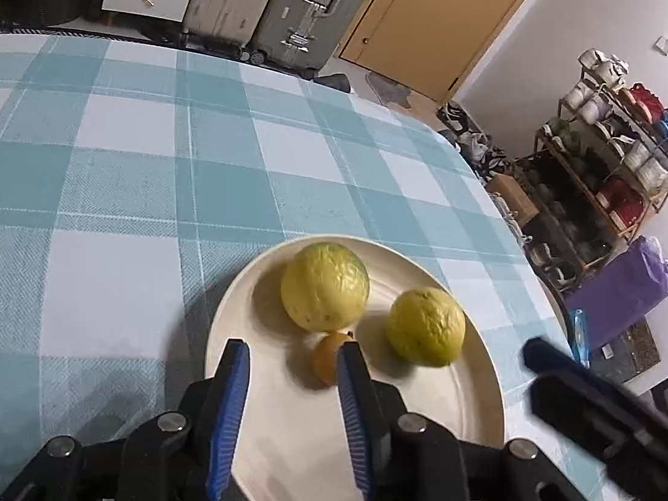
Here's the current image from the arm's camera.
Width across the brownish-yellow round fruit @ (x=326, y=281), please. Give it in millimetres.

47 millimetres

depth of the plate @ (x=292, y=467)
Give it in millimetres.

161 millimetres

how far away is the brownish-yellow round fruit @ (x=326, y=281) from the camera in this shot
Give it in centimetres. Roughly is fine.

19 centimetres

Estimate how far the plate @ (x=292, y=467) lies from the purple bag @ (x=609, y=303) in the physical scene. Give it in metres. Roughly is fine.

1.60 metres

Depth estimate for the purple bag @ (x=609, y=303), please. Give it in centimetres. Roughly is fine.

111 centimetres

